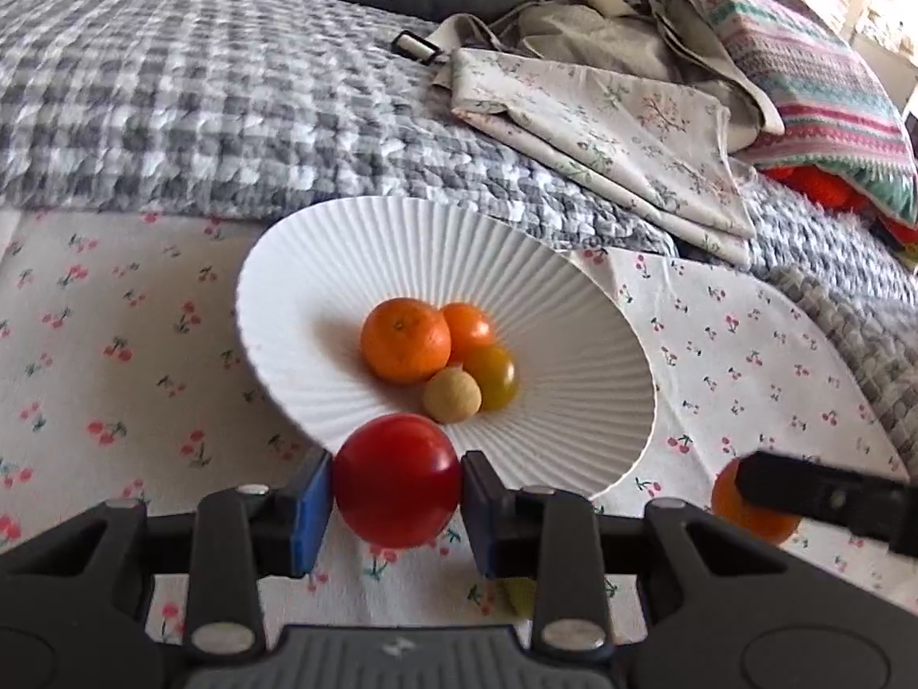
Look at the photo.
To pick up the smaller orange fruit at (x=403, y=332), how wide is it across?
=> 42 millimeters
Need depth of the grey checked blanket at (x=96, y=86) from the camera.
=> 339 millimeters
